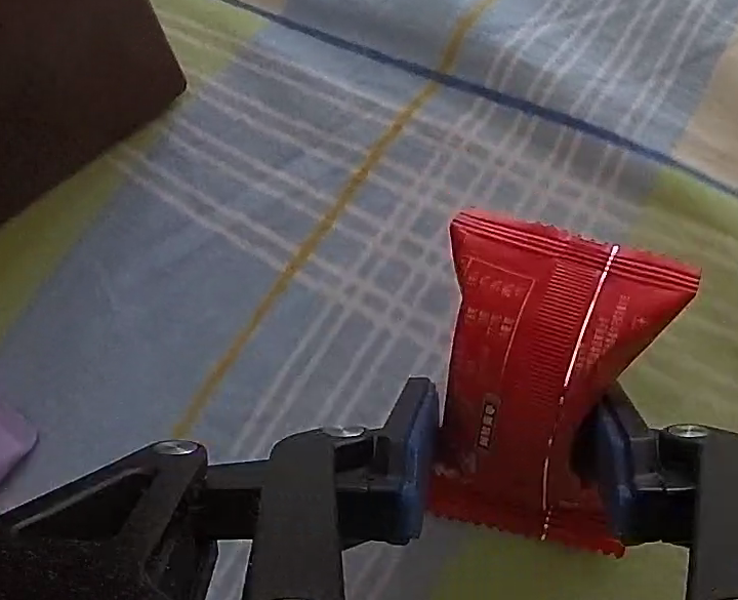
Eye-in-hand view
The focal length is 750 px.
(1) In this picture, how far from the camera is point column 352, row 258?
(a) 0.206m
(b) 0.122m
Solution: a
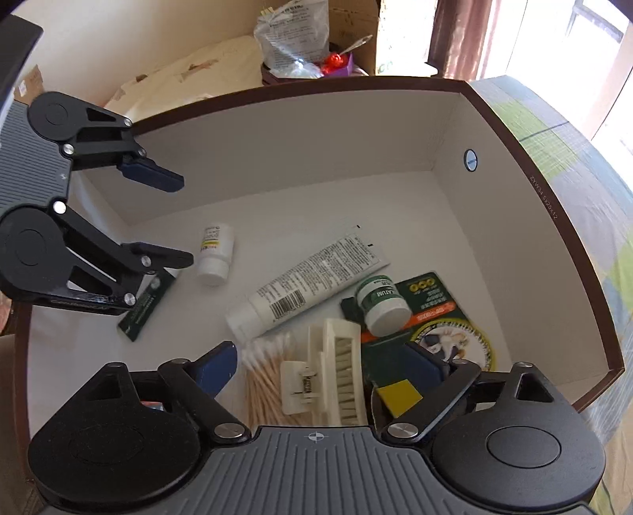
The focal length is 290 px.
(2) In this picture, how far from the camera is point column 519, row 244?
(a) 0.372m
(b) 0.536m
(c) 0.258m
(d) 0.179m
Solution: d
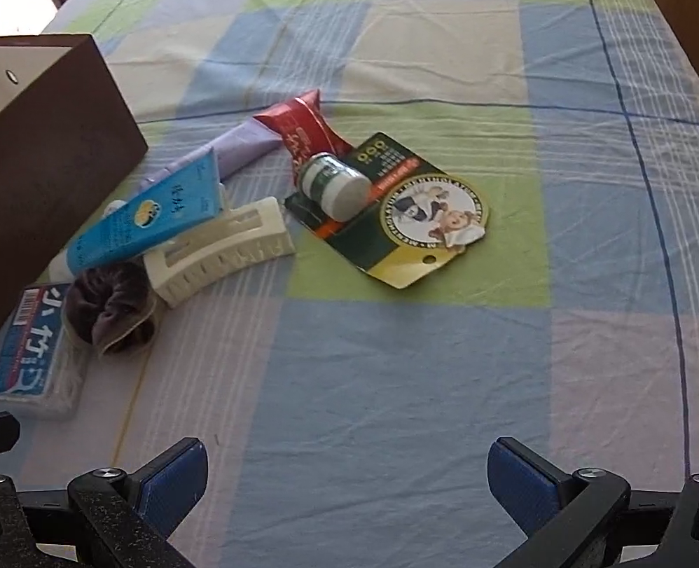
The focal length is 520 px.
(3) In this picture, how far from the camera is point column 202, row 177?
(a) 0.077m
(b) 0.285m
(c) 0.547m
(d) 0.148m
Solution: b
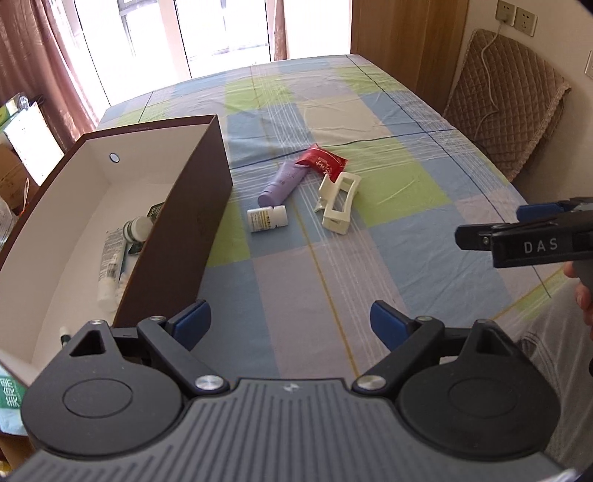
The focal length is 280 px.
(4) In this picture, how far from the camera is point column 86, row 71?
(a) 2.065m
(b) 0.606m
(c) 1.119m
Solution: c
